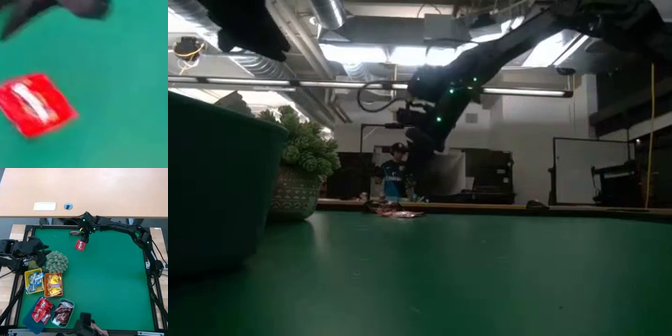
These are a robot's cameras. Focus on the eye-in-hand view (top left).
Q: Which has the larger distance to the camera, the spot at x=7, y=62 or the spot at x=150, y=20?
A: The spot at x=150, y=20
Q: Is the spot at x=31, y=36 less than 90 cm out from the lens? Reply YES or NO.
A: YES
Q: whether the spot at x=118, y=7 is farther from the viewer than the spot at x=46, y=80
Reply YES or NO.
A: YES
